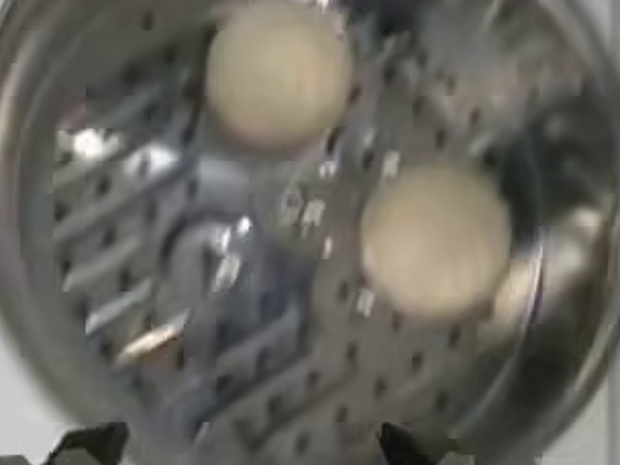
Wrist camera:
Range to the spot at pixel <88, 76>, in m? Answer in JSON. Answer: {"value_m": 0.347}
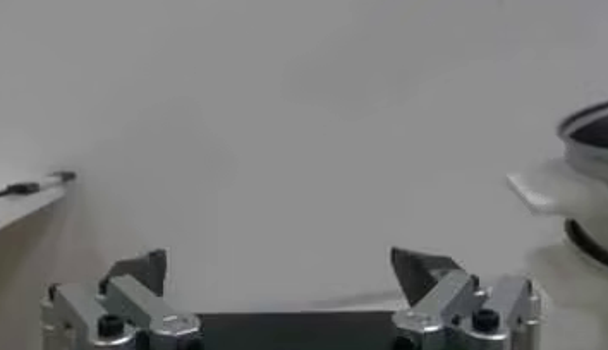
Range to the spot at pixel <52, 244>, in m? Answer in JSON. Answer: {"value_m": 0.698}
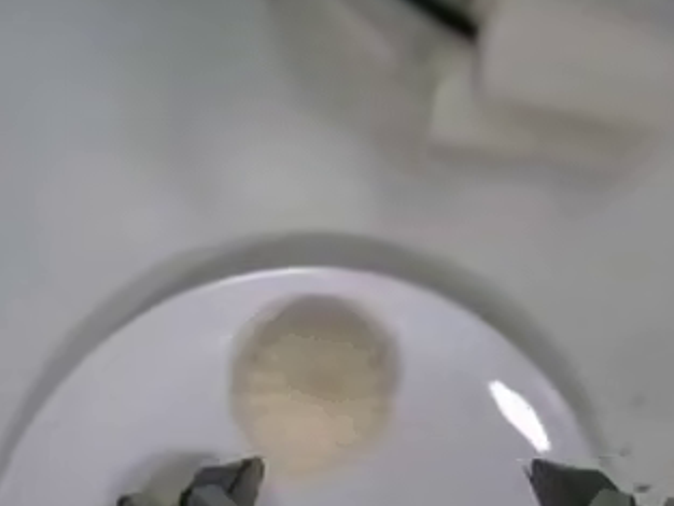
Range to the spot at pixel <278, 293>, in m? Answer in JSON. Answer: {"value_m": 0.365}
